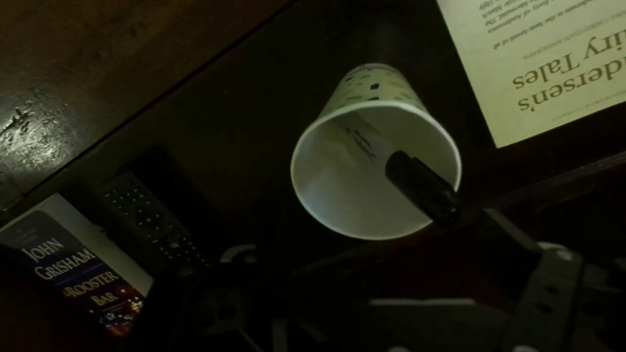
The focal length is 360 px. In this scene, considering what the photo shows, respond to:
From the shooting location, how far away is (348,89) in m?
0.215

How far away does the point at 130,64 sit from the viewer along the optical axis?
0.297 m

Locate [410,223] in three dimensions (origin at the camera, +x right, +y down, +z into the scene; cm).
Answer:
(5.5, 2.6, 20.9)

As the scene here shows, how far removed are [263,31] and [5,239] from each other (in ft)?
1.215

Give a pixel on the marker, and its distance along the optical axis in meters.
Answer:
[422,188], 0.187 meters

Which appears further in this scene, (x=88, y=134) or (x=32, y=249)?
(x=32, y=249)

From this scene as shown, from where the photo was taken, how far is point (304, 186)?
206 mm

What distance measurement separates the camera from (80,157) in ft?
1.178

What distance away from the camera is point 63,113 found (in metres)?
0.333

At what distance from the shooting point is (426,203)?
0.606 feet

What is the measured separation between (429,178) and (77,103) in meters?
0.314

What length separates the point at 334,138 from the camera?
0.843 feet

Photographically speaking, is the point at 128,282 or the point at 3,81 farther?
the point at 128,282

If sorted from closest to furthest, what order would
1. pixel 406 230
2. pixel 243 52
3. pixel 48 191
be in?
pixel 406 230 < pixel 243 52 < pixel 48 191

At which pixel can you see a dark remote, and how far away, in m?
(151, 220), 0.349 m

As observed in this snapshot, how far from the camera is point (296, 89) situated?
0.286 meters

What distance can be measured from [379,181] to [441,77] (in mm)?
99

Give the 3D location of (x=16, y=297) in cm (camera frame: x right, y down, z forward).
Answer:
(-35.8, 14.3, 43.0)

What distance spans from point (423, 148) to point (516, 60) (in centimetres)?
9.3
